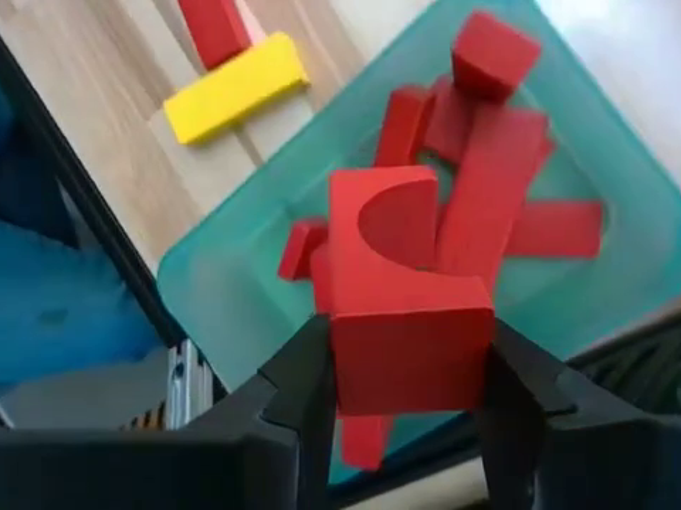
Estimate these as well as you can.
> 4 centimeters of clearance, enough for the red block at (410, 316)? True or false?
True.
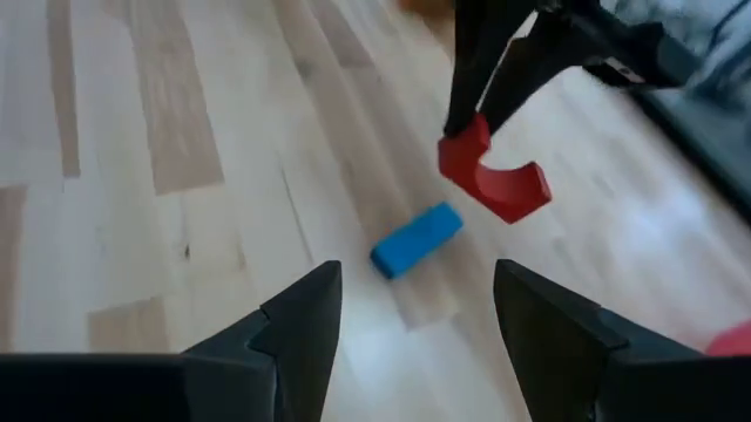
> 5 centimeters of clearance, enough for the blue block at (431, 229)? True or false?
True.
